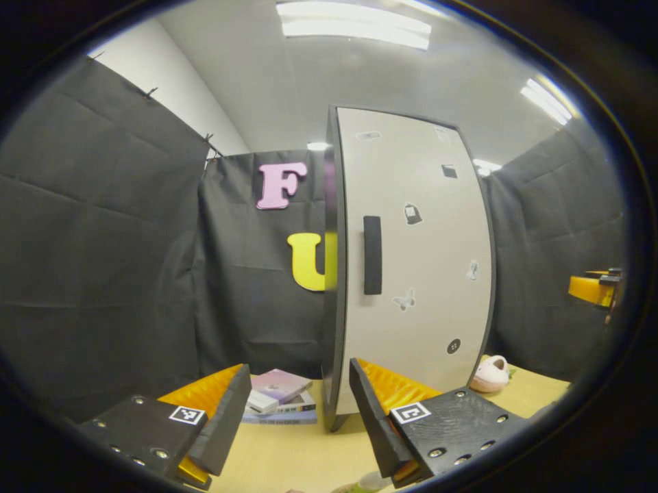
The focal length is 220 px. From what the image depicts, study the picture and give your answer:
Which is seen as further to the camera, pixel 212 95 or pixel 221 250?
pixel 212 95

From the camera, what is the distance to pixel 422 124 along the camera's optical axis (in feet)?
1.748

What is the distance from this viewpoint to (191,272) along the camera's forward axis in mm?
908

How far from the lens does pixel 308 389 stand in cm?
62.9

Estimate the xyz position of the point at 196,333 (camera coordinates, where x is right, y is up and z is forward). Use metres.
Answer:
(-0.629, -0.488, 0.843)

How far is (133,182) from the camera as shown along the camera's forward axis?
619mm

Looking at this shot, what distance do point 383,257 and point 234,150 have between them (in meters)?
3.352

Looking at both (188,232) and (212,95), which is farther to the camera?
(212,95)

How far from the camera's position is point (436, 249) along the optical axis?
17.68 inches

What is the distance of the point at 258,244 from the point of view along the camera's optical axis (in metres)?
1.039

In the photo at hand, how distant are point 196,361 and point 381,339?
3.016 ft

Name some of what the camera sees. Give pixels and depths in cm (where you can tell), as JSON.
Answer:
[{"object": "dark vertical handle", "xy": [372, 255], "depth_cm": 41.2}, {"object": "wooden table", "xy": [295, 459]}, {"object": "tall cabinet", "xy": [412, 260], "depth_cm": 43.8}]

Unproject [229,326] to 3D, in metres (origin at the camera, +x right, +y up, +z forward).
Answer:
(-0.450, -0.426, 0.875)

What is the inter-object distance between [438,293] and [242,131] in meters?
3.831

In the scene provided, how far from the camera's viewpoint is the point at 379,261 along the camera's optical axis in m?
0.407

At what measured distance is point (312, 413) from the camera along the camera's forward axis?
18.74 inches

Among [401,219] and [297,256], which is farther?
[297,256]

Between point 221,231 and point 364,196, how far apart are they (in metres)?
0.859
